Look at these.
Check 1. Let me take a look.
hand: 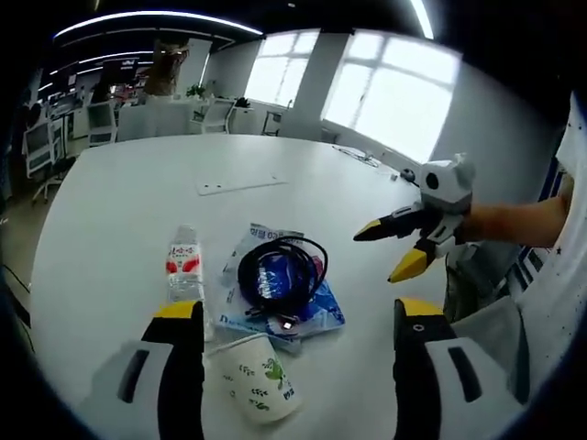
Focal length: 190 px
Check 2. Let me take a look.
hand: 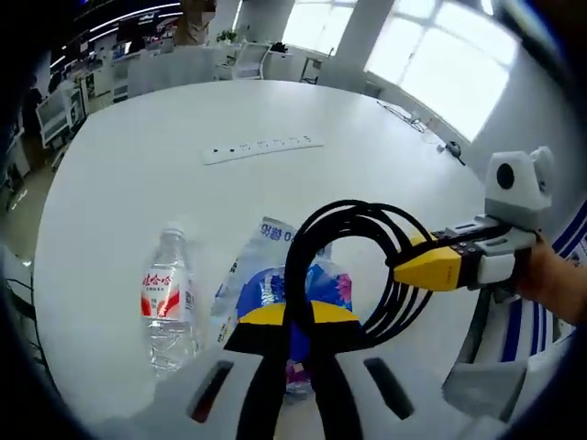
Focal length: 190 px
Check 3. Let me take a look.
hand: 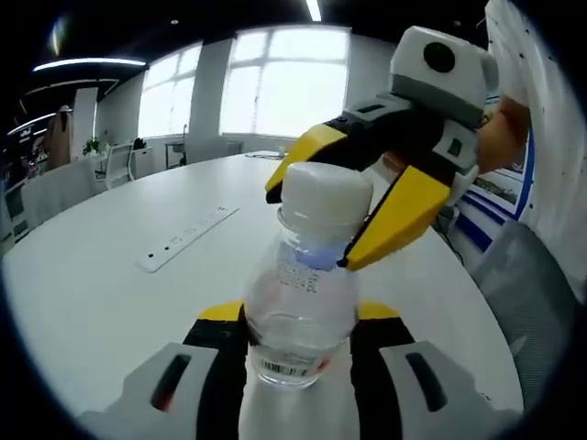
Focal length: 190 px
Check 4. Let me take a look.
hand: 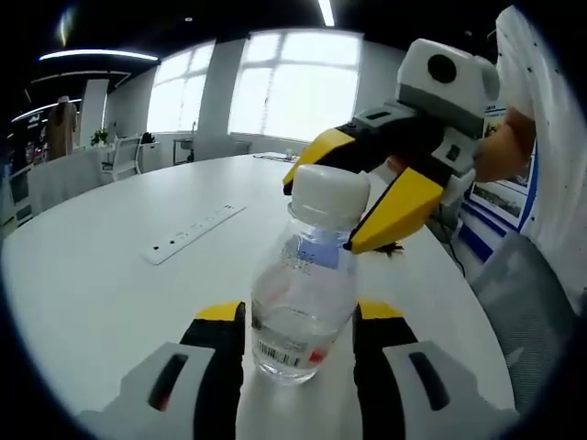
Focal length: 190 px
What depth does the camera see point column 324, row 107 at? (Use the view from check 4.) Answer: 86.5in
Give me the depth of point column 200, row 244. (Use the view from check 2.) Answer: 9.0in
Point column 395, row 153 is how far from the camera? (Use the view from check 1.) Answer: 86.6in
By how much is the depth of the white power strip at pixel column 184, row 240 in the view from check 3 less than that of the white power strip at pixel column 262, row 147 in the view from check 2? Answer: 3.0in
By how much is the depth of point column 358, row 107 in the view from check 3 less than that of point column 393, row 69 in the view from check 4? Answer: 64.2in
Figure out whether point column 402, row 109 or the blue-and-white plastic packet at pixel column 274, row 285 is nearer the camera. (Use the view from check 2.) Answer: the blue-and-white plastic packet at pixel column 274, row 285
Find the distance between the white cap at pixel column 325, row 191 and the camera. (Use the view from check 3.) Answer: 2.3in
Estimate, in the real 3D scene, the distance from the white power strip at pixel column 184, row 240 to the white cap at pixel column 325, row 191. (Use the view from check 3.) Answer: 13.3in
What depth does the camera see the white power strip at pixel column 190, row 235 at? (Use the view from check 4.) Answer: 12.5in
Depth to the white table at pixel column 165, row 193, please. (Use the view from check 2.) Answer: 10.0in
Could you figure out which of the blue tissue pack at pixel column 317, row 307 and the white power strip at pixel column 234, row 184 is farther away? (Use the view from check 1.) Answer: the white power strip
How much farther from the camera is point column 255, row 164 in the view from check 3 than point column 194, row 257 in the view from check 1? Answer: 35.1in
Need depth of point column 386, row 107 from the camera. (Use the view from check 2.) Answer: 46.1in
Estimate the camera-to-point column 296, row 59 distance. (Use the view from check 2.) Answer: 103.0in
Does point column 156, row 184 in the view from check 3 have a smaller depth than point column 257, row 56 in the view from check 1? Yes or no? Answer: yes
